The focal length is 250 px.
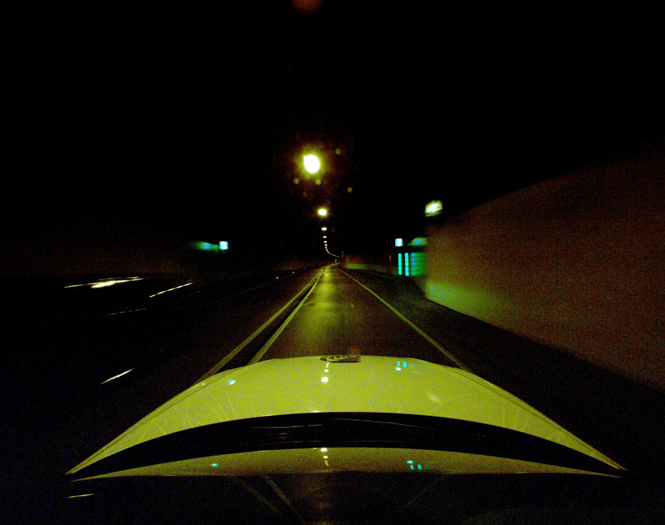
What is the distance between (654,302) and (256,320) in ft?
22.7

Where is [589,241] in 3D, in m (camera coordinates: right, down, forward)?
(3.24, -0.24, 3.20)

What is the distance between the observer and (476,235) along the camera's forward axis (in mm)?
5744

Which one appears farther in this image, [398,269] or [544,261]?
[398,269]

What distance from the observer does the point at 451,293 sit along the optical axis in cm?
711

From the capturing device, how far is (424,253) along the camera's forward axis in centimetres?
972

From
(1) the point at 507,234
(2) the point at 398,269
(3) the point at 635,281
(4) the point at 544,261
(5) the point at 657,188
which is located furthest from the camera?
(2) the point at 398,269

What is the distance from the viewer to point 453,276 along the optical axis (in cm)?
691

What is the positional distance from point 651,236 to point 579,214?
2.72 feet

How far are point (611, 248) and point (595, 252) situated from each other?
188 millimetres

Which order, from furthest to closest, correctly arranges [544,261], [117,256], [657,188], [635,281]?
1. [117,256]
2. [544,261]
3. [635,281]
4. [657,188]

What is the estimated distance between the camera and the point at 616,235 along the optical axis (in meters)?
2.89

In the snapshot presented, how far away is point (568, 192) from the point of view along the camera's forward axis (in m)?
3.46

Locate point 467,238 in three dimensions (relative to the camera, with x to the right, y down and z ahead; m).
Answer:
(3.21, -0.55, 6.15)

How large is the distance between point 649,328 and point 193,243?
51.6 ft

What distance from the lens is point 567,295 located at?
3.52 metres

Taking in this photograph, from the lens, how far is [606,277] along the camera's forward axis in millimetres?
3011

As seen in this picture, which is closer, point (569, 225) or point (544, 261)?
point (569, 225)

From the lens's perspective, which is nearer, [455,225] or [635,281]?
[635,281]

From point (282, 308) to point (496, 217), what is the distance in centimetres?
639

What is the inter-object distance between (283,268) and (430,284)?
115 ft

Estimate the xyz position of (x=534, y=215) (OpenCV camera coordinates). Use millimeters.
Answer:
(3213, -731, 4043)

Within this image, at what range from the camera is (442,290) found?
7.66 metres
